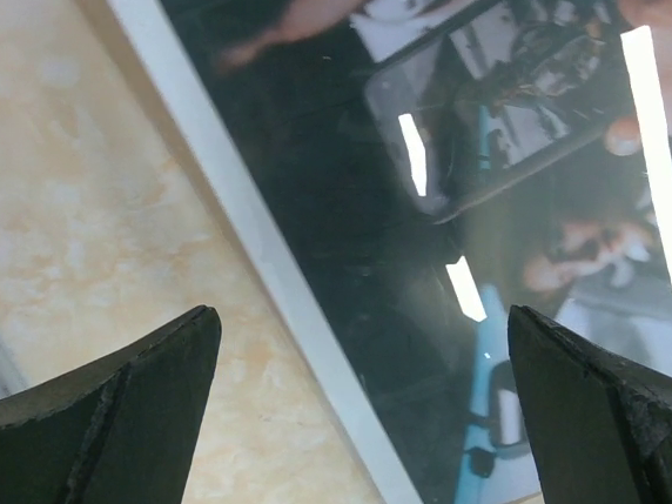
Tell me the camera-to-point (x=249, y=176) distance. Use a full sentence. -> Point (x=249, y=176) has a depth from the camera of 21.9cm.
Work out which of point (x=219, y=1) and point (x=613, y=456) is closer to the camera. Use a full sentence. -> From the camera's viewpoint, the closer of point (x=219, y=1) and point (x=613, y=456) is point (x=613, y=456).
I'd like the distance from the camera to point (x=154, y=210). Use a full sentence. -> Looking through the camera, point (x=154, y=210) is about 22.9cm away.
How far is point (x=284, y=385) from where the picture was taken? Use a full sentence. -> Looking through the camera, point (x=284, y=385) is about 24.9cm away.
